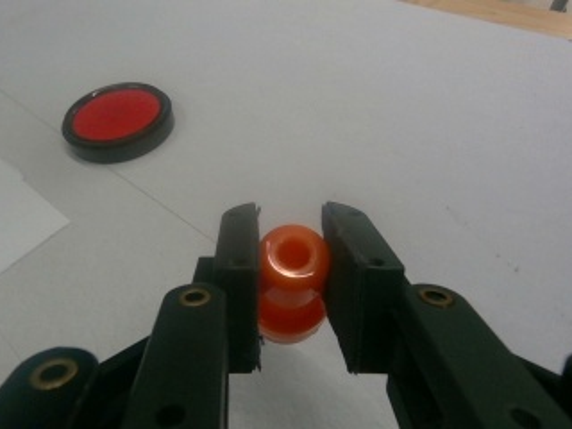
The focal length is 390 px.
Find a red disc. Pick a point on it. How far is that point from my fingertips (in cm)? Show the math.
Where the fingertips would meet: pixel (287, 243), depth ≈ 11.2 cm
Red disc: pixel (122, 111), depth ≈ 24.4 cm
Forward = object depth - fingertip depth = 24.4 - 11.2 = 13.2 cm
Right of the fingertips ≈ -9.3 cm
Down from the fingertips ≈ -7.4 cm
Straight-line distance = √(forward² + right² + down²) = √(13.2² + (-9.3)² + (-7.4)²) = 17.8 cm
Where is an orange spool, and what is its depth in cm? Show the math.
Position in the image: (295, 258)
Opposite edges: (292, 342), (296, 226)
Apparent size = √((296 - 292)² + (342 - 226)²) = 116 px
Real size ≈ 3.0 cm
Depth = focal length × real size / apparent size = 390 × 3.0 / 116 = 10.1 cm
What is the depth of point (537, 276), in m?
0.163
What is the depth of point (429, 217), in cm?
18.7
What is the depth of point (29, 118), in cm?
27.0
